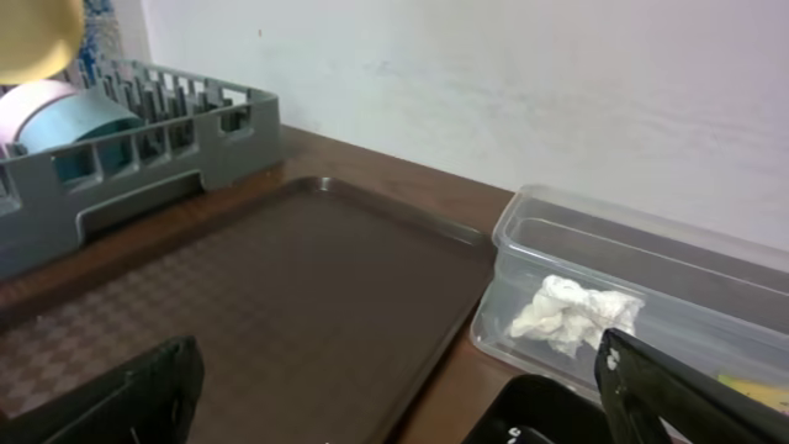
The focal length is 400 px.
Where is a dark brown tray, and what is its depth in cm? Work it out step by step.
Pixel: (322, 294)
Edges: (52, 309), (469, 312)
Size in the image = √((469 − 52)² + (312 − 309)²) = 417 px
True size ≈ 35.0 cm
Distance = focal length × true size ÷ size in the image = 400 × 35.0 ÷ 417 = 33.6 cm
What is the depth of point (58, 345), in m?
0.293
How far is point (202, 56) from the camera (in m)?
0.848
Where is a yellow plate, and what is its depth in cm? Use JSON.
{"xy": [42, 24], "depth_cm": 43.7}
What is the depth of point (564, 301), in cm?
28.1
